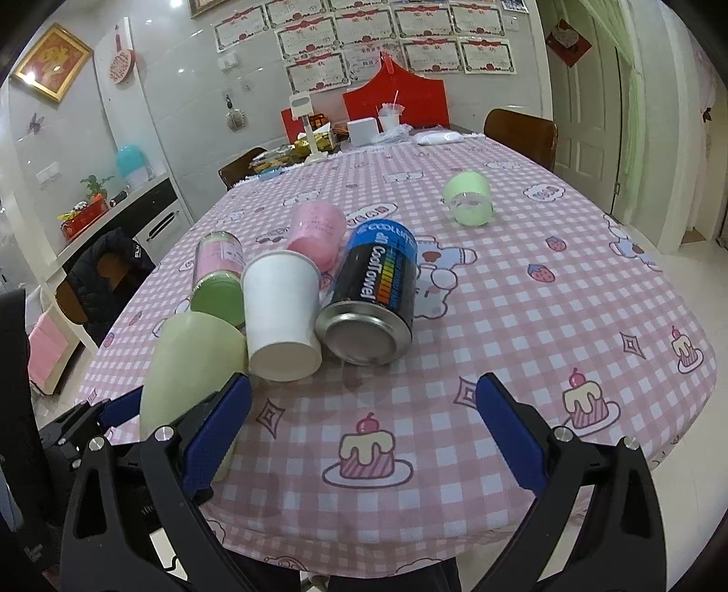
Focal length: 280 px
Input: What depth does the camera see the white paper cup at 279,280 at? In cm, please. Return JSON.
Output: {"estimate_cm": 21.1}
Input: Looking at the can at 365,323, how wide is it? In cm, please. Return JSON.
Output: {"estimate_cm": 5.6}
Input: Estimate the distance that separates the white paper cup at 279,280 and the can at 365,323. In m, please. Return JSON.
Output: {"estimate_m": 0.084}
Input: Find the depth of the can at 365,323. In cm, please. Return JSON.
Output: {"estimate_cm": 16.8}
